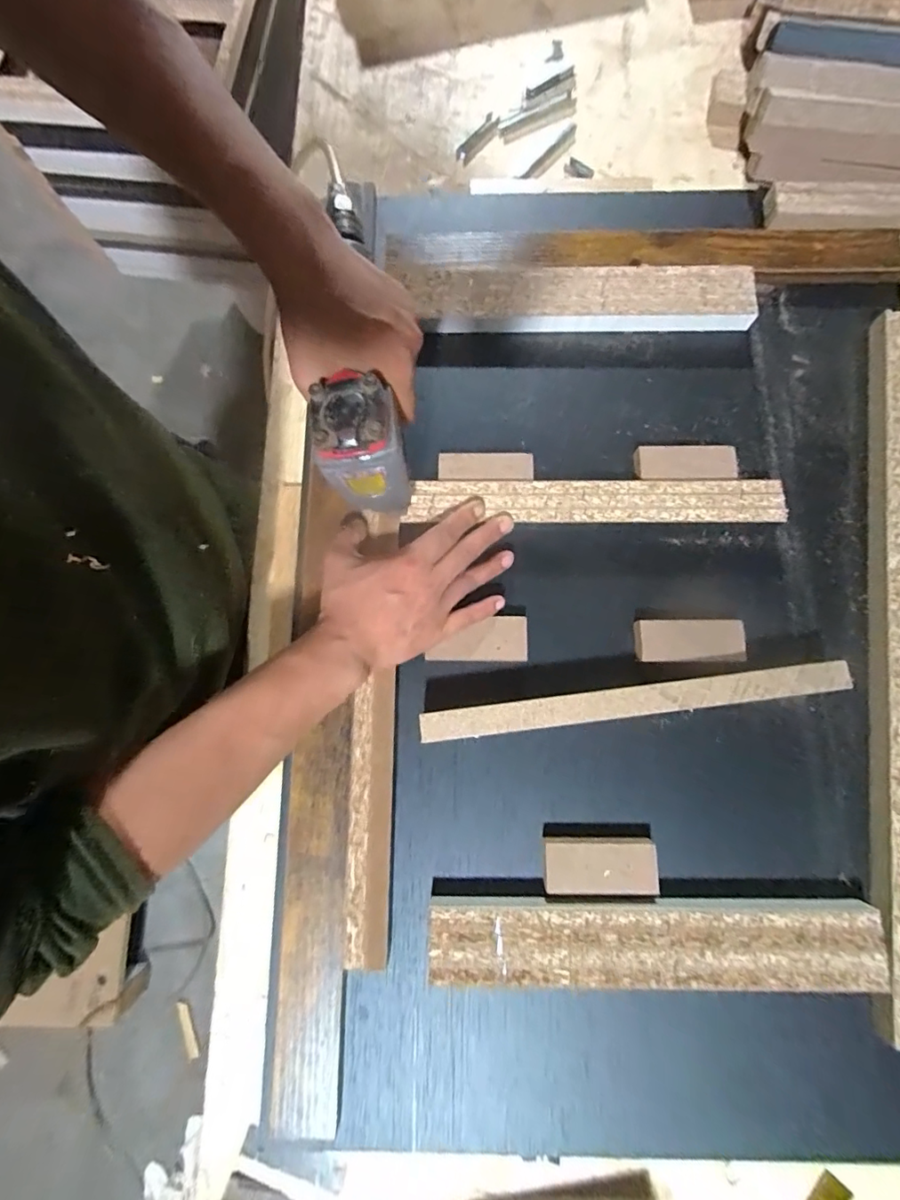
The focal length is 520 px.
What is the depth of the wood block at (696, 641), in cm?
40.6
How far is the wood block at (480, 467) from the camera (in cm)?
43.9
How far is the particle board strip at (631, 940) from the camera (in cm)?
36.7
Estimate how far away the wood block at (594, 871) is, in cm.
37.4
